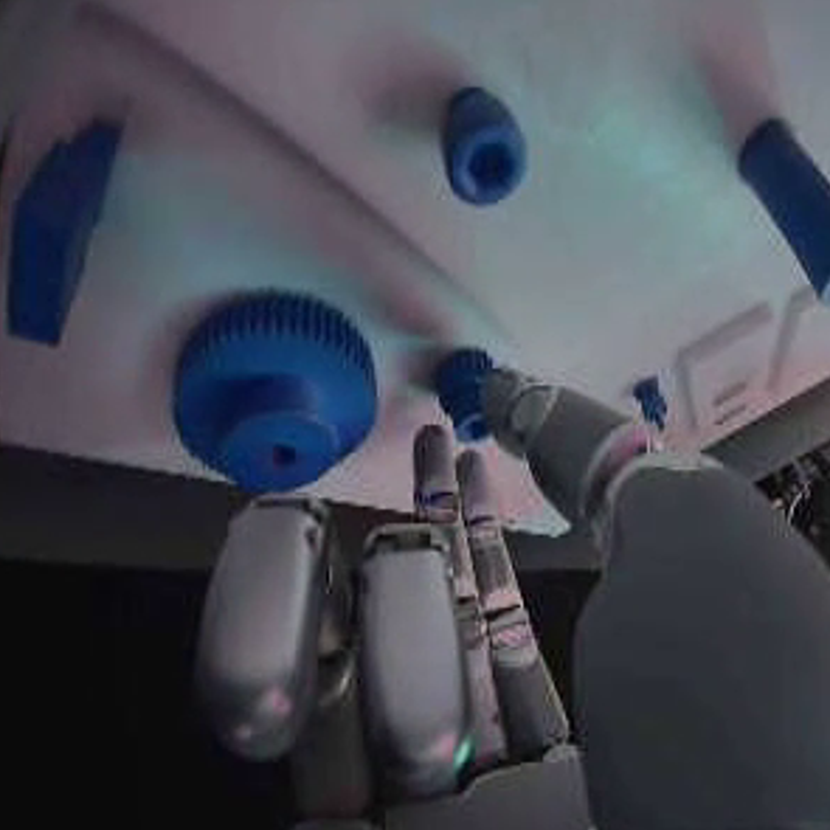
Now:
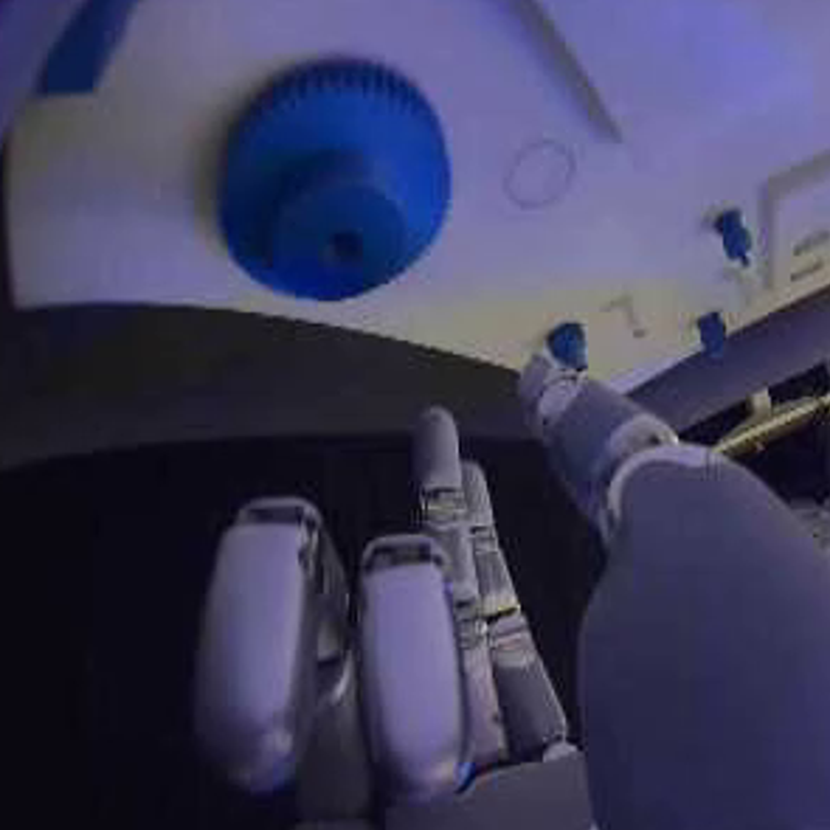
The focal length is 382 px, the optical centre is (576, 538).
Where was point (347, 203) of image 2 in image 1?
[283, 427]
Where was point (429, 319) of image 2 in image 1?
[369, 487]
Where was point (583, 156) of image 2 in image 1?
[499, 355]
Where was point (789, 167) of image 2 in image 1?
[700, 335]
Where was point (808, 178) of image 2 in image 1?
[719, 342]
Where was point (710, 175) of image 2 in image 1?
[623, 355]
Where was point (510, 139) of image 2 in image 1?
[430, 349]
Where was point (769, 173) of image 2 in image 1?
[681, 343]
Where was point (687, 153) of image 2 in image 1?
[598, 341]
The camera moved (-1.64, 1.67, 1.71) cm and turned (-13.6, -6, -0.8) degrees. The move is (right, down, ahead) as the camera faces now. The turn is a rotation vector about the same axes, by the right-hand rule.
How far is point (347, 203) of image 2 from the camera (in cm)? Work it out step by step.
Match in image 1: (283, 427)
Lens distortion: too large to triangulate
Estimated depth ≈ 6.5 cm
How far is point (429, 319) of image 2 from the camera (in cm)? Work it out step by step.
Match in image 1: (369, 487)
Lens distortion: too large to triangulate
Estimated depth ≈ 15.3 cm
